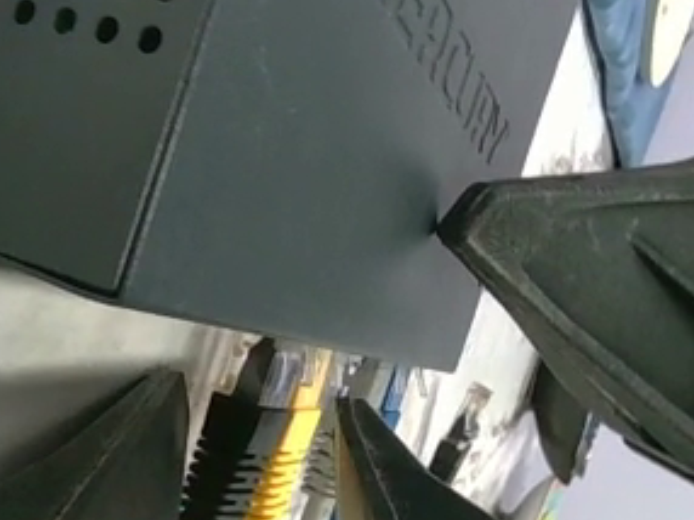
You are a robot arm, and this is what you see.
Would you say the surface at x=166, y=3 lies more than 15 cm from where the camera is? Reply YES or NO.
NO
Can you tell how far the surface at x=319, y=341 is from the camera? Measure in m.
0.136 m
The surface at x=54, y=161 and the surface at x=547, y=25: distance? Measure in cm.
14.7 cm
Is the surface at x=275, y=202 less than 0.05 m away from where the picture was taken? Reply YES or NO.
NO
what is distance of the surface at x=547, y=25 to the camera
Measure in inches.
8.3 in
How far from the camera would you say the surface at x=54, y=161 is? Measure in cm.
8.8 cm
